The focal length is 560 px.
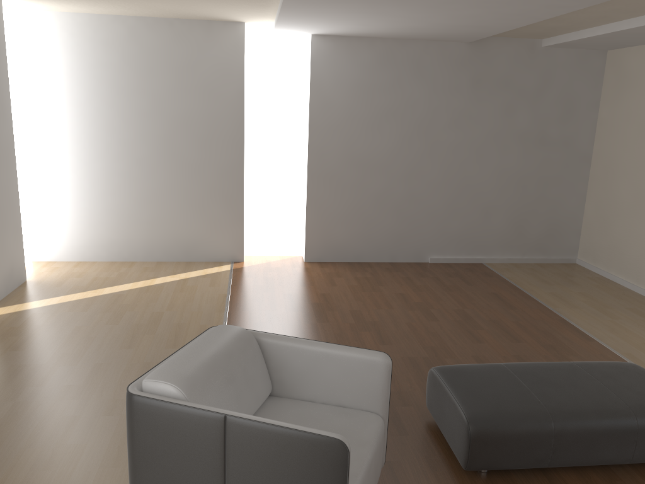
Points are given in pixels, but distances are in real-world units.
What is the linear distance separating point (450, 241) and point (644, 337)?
8.13ft

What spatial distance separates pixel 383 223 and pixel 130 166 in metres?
2.88

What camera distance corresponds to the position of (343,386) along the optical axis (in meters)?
2.61

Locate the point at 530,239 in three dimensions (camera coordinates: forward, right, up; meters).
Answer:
(6.80, 2.53, 0.03)

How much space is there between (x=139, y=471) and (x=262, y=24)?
196 inches

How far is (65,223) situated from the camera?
19.9 ft

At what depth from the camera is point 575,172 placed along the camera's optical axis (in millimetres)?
6669

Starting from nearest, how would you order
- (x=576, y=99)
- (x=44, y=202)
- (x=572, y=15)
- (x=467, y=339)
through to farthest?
(x=467, y=339) → (x=572, y=15) → (x=44, y=202) → (x=576, y=99)

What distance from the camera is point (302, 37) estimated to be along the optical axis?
6.24 meters

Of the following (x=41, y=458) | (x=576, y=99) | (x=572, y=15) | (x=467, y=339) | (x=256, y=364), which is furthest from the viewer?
(x=576, y=99)

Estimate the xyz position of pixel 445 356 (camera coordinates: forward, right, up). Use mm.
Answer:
(4112, 902, -842)

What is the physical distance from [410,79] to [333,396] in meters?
4.44

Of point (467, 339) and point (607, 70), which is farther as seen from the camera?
point (607, 70)

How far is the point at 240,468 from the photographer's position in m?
2.01

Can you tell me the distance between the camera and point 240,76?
595 centimetres

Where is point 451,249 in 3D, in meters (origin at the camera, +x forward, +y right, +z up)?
(6.70, 1.55, -0.09)

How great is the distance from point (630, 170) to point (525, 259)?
1.54 meters

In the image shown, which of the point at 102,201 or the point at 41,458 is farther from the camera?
the point at 102,201

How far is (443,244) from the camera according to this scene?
21.9 feet

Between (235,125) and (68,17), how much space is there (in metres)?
1.93

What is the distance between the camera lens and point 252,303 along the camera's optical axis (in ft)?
16.6

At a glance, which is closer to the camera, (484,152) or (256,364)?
(256,364)

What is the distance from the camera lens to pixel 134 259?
246 inches
